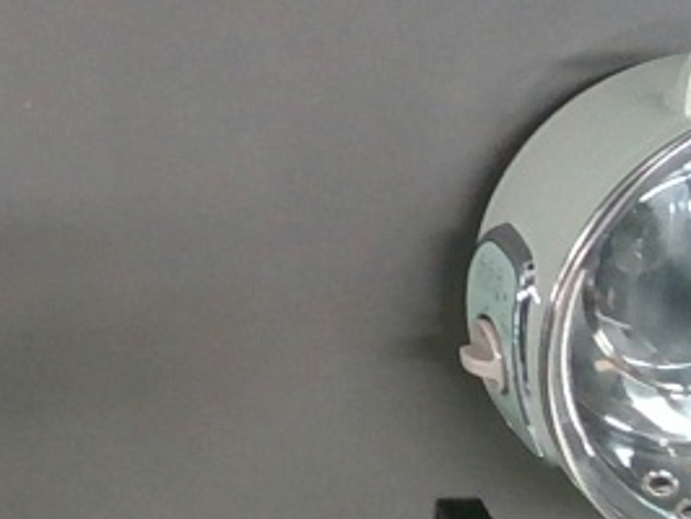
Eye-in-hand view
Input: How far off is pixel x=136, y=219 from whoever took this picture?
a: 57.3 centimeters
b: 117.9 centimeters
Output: a
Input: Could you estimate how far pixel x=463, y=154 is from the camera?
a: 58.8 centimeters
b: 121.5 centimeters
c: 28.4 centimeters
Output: a
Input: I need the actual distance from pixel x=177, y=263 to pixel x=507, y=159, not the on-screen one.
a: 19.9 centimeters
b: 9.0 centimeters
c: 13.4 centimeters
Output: a
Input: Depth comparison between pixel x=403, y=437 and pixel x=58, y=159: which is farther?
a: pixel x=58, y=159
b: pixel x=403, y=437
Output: b
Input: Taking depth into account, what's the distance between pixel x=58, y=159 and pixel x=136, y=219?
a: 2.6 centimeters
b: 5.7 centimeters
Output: b
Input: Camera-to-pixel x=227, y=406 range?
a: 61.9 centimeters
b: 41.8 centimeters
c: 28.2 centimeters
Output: a
